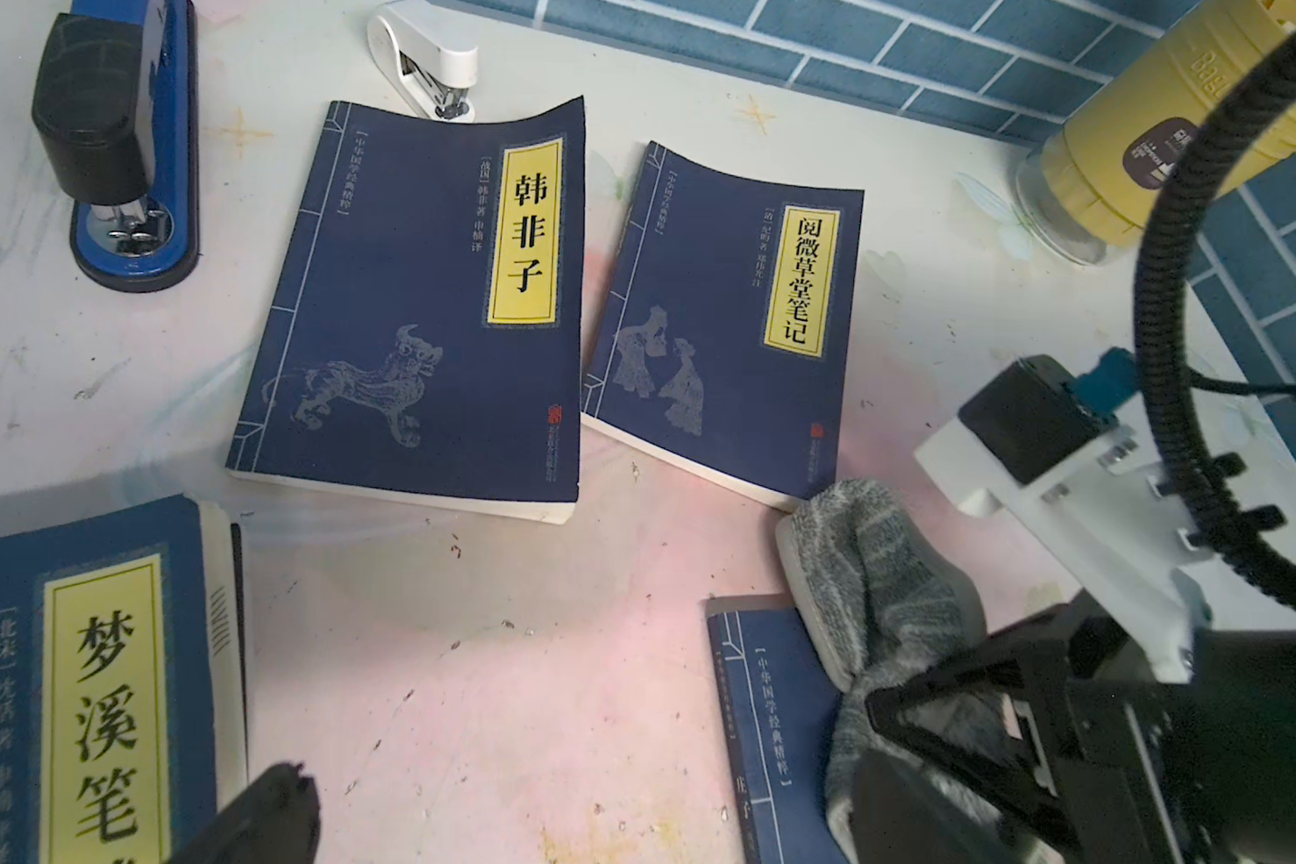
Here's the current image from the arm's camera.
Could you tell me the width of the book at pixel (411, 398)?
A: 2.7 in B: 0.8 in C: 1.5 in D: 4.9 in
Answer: D: 4.9 in
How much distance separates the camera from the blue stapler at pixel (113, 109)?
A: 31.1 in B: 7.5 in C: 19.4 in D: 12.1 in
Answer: B: 7.5 in
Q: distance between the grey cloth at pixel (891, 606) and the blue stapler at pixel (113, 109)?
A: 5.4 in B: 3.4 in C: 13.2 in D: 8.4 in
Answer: C: 13.2 in
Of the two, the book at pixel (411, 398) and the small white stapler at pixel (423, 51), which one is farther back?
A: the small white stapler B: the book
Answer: A: the small white stapler
